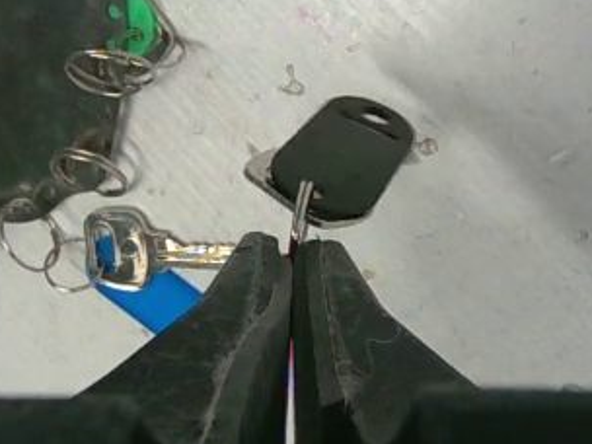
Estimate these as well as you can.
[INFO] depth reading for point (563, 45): 18.8 centimetres
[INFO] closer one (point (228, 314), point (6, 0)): point (228, 314)
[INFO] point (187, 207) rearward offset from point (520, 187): 3.5 centimetres
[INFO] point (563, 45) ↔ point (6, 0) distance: 14.9 centimetres
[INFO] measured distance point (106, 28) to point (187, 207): 5.5 centimetres
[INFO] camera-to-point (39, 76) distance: 23.8 centimetres
